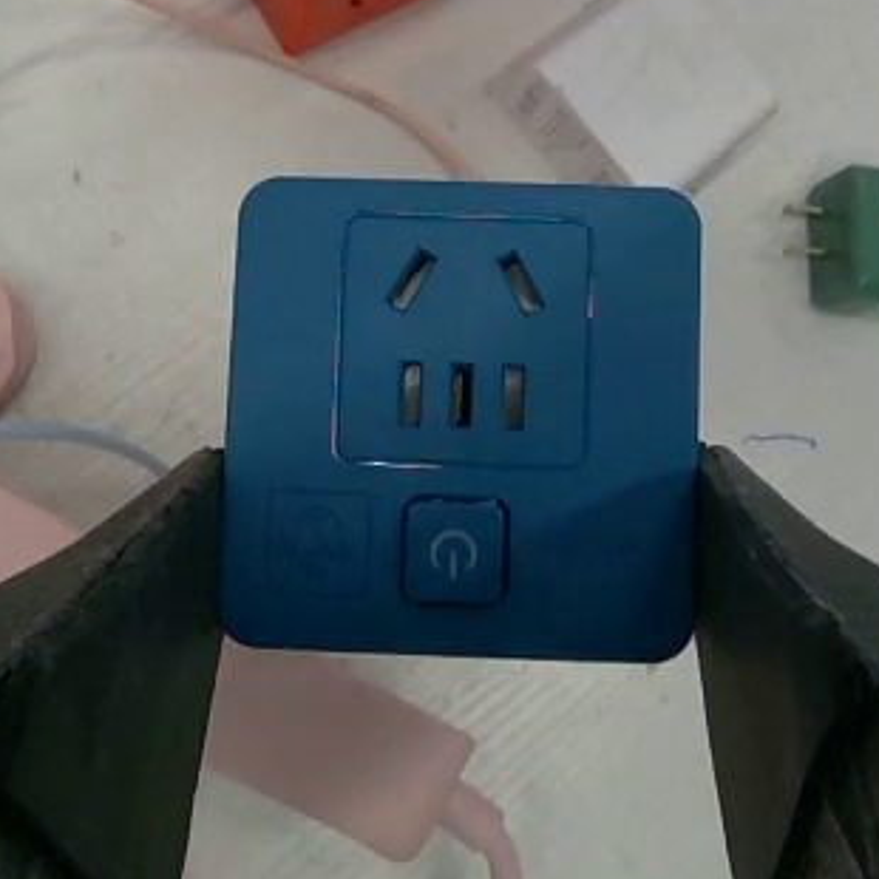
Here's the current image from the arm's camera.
Measured across, the plug at pixel [463, 392] comes to 6 centimeters.
Looking through the camera, the plug at pixel [463, 392] is about 13 centimeters away.
